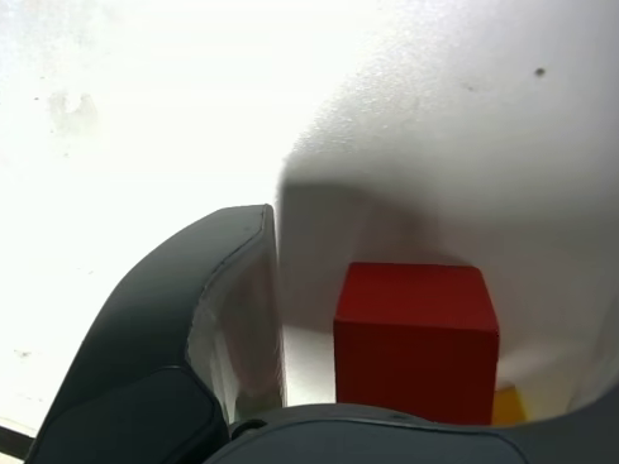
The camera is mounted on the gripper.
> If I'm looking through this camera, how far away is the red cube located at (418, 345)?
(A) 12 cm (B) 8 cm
(A)
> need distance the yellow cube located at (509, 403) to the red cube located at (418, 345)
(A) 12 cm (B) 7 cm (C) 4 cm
(B)
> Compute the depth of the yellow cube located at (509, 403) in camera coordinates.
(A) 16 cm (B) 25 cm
(A)
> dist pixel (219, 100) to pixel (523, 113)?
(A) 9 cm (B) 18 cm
(A)
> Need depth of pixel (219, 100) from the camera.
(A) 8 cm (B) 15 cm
(B)
